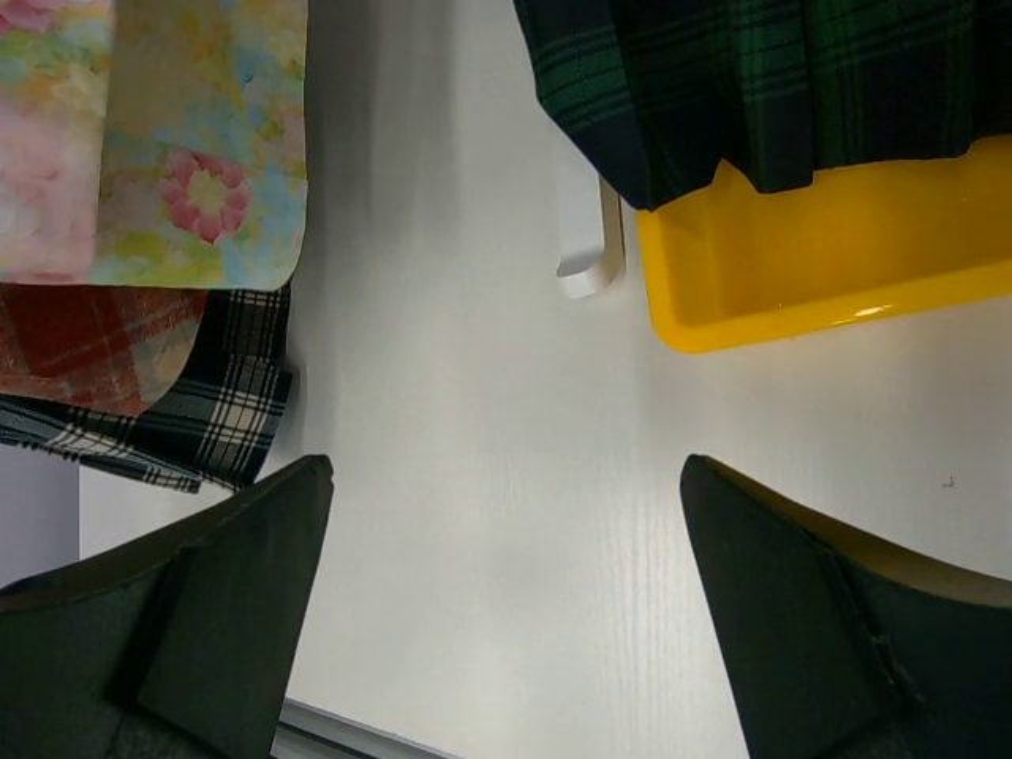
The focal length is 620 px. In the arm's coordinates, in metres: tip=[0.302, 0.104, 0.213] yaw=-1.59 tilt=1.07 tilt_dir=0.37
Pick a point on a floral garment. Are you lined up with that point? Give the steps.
Floral garment: at (152, 138)
Where the gripper would land if lowered vertically: (733, 448)
Offset right in the picture ≈ -0.192 m
Offset up in the picture ≈ 0.138 m
Picture right, in the arm's axes = (cos(yaw), sin(yaw)) = (cos(-1.59), sin(-1.59)) = (-0.019, -1.000)
Picture up, in the arm's axes = (-sin(yaw), cos(yaw)) = (1.000, -0.019)
Move = offset right × picture right + offset up × picture up = -0.192 × (-0.019, -1.000) + 0.138 × (1.000, -0.019) = (0.142, 0.189) m
Target = tip + move = (0.302, 0.104) + (0.142, 0.189) = (0.444, 0.293) m
Distance to move = √(0.142² + 0.189²) = 0.236 m
Lined up (within 0.02 m)? 0.236 ≥ 0.02, so no
